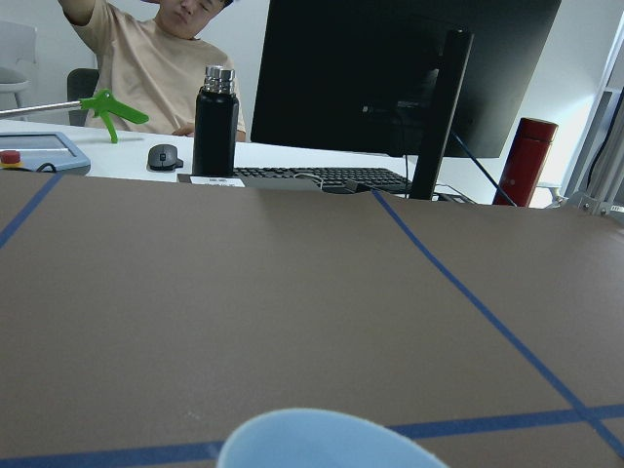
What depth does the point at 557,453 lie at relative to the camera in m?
0.255

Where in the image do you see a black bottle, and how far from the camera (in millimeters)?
(216, 123), 731 millimeters

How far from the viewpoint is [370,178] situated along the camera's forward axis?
1026 millimetres

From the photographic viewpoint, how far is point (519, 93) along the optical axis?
2.722ft

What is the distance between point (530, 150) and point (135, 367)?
0.739 m

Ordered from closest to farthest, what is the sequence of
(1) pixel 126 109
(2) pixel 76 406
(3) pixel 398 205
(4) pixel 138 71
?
1. (2) pixel 76 406
2. (3) pixel 398 205
3. (1) pixel 126 109
4. (4) pixel 138 71

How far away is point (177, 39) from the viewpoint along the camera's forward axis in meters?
1.439

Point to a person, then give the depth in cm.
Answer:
[167,58], 142.0 cm

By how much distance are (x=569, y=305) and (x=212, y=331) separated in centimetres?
33.7

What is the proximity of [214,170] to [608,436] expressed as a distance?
0.642 meters

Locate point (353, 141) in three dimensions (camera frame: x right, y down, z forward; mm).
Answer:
(68, -149, 742)

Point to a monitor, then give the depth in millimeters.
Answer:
(401,69), 708 millimeters

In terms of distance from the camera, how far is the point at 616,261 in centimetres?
55.9

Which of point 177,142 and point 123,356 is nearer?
point 123,356

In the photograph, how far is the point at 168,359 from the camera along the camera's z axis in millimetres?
277

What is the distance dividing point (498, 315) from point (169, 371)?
27.6 cm

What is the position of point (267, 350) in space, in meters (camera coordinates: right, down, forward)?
(-0.030, 0.079, 0.299)

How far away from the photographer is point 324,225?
0.515 m

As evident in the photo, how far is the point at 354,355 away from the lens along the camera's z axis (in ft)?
1.010

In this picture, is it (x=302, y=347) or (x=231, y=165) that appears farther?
(x=231, y=165)
